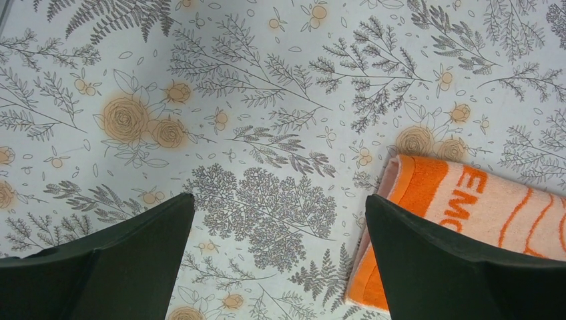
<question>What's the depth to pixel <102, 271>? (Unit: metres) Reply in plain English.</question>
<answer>Along the camera's viewing axis, pixel <102, 271> is 0.075 m out.</answer>
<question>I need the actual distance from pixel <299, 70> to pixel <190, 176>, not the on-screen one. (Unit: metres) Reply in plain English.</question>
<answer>The vector from pixel <299, 70> to pixel <190, 176> has a length of 0.145 m.</answer>
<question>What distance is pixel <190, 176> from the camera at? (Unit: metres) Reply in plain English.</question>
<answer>Pixel <190, 176> appears at a camera distance of 0.278 m.</answer>
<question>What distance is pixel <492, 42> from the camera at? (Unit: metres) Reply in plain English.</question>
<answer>The camera is separated from pixel <492, 42> by 0.275 m.</answer>
